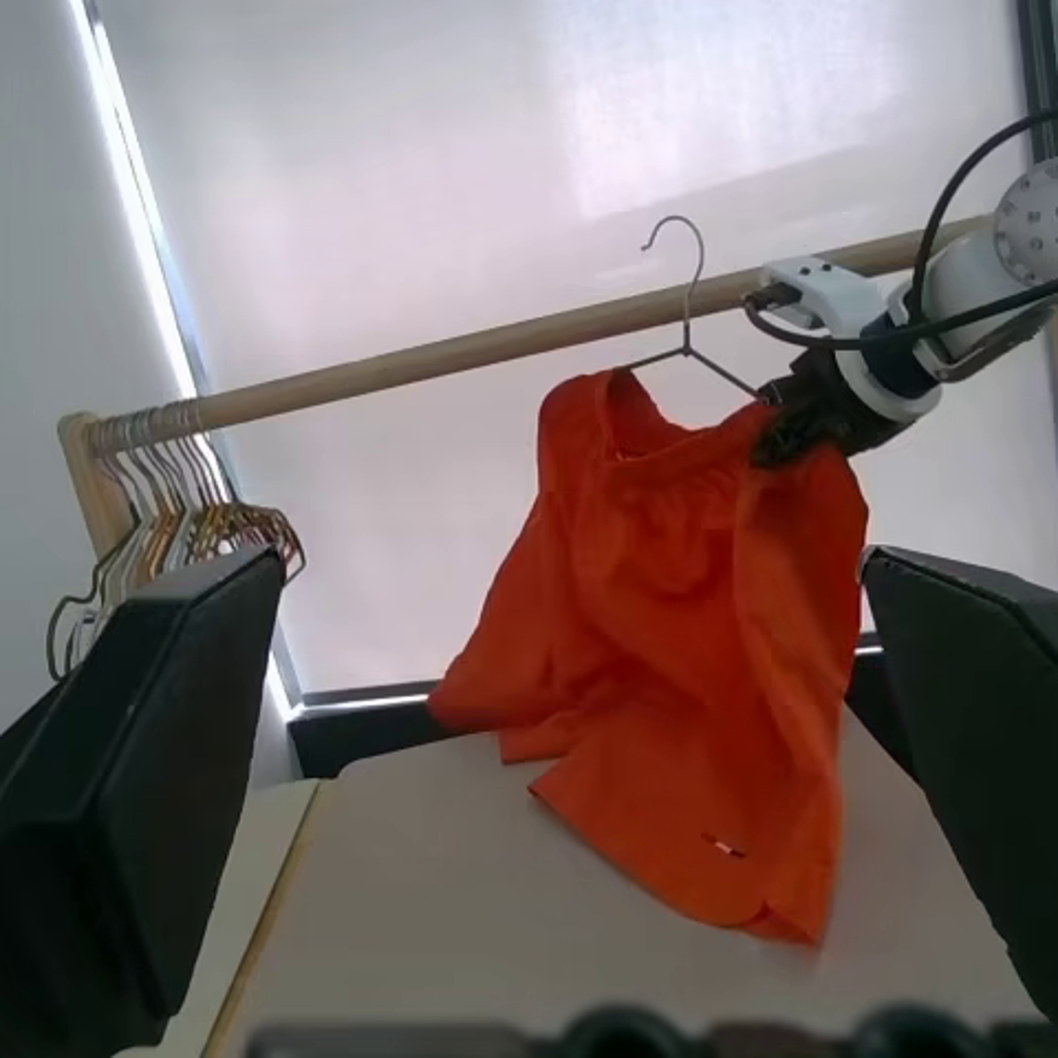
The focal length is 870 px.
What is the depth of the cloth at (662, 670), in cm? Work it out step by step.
Real size ≈ 28.7 cm
Edges: (614, 862), (726, 420)
Apparent size = √((726 − 614)² + (862 − 420)²) = 456 px
Depth = focal length × real size / apparent size = 870 × 28.7 / 456 = 54.8 cm
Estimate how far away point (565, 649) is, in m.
0.674
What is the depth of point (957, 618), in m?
0.086
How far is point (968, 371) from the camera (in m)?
0.440
